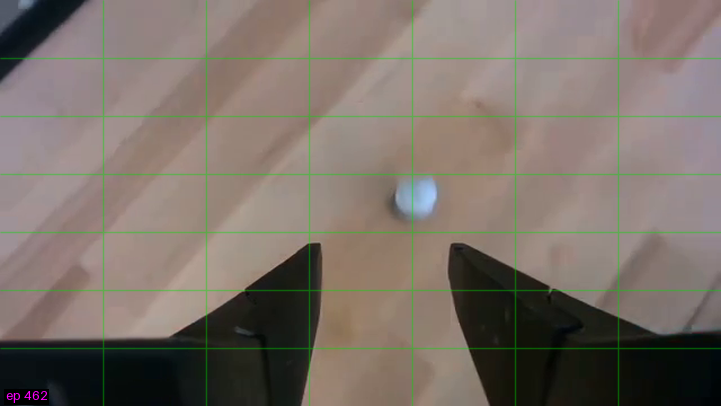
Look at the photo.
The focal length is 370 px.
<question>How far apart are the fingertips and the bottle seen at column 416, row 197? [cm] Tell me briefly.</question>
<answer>Roughly 5.5 cm.</answer>
